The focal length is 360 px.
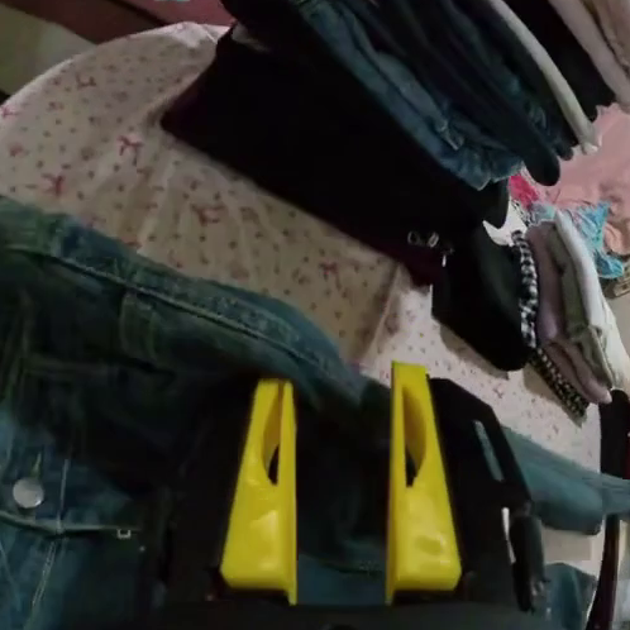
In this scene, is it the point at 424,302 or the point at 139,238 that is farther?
the point at 424,302

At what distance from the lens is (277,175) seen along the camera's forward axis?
1.165ft

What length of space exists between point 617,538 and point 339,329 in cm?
91.9

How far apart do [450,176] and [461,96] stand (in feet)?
0.298

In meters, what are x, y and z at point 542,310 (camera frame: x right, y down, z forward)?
(0.405, -0.019, 0.561)

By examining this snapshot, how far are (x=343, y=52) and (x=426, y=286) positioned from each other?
1.010 feet

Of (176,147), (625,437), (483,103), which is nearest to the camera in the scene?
(483,103)

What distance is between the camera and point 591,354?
0.528m

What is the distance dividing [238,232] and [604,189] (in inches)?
85.63

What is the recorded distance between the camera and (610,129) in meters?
1.592

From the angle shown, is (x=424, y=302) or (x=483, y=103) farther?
(x=424, y=302)

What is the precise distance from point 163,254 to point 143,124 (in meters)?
0.157

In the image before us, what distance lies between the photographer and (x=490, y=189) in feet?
1.184

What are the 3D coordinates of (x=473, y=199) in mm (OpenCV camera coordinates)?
(173, -133, 365)

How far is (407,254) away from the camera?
16.95 inches

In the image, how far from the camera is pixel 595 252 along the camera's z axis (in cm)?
143.0

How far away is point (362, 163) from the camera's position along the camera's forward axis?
34.0 centimetres

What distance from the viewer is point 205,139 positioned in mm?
327

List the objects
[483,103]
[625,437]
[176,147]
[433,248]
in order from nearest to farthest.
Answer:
[483,103] < [176,147] < [433,248] < [625,437]

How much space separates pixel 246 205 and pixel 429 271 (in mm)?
245

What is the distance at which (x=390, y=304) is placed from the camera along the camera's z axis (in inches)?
16.05

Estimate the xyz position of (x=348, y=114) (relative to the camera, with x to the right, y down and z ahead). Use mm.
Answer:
(27, -183, 299)

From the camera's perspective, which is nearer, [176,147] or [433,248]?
[176,147]
